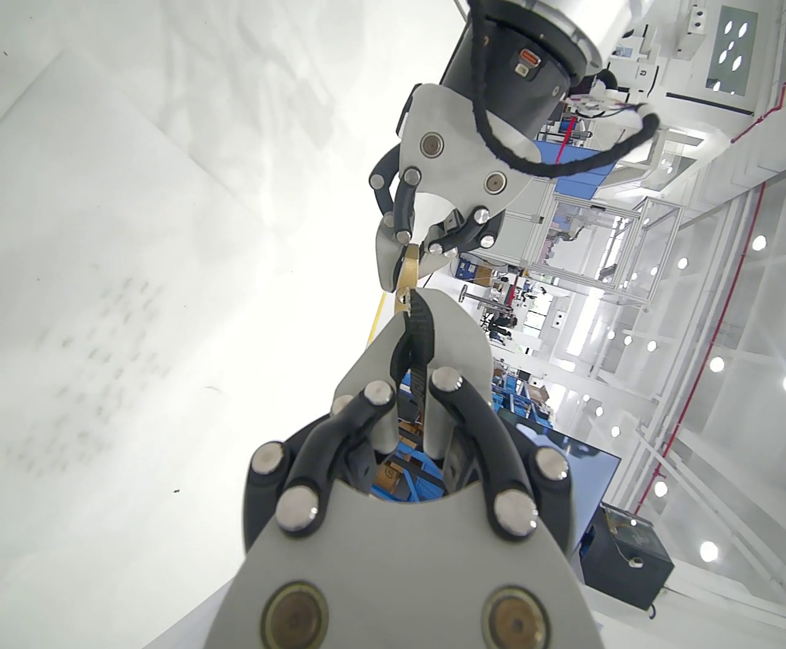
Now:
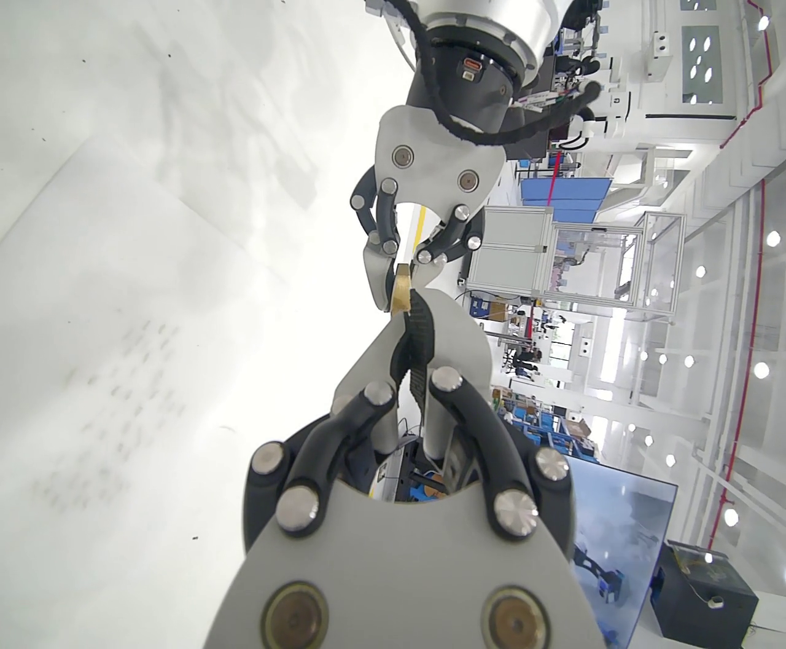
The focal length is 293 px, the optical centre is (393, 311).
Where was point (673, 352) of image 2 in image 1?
[639, 335]
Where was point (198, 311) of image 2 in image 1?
[185, 269]
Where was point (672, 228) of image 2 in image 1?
[668, 218]
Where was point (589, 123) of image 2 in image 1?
[610, 92]
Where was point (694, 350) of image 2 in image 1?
[659, 336]
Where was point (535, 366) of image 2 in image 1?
[509, 332]
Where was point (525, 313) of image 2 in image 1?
[509, 280]
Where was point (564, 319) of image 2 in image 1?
[544, 291]
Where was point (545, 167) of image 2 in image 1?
[556, 131]
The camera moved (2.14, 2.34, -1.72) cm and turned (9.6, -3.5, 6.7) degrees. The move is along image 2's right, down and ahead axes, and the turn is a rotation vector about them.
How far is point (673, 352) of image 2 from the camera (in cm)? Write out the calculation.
Match in image 1: (639, 335)
Lens distortion: too large to triangulate
Estimated depth: about 589.8 cm
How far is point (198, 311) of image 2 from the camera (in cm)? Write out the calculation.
Match in image 1: (185, 269)
Lens distortion: too large to triangulate
Estimated depth: about 25.3 cm
